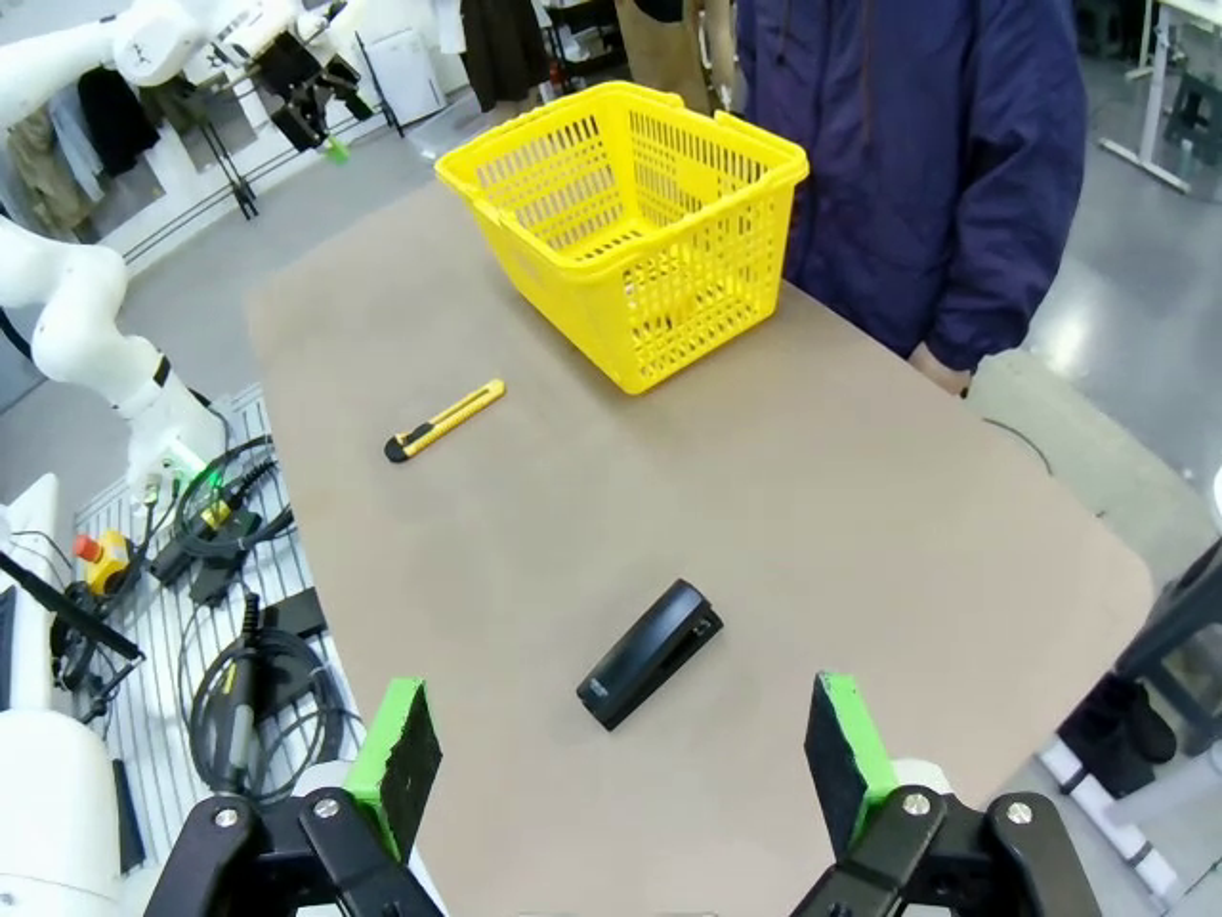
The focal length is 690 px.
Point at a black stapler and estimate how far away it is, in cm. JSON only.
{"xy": [680, 621], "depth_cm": 47.3}
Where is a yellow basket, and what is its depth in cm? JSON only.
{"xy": [634, 211], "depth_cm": 85.3}
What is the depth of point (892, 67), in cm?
58.4
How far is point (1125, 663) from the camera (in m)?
1.10
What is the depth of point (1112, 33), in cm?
295.0
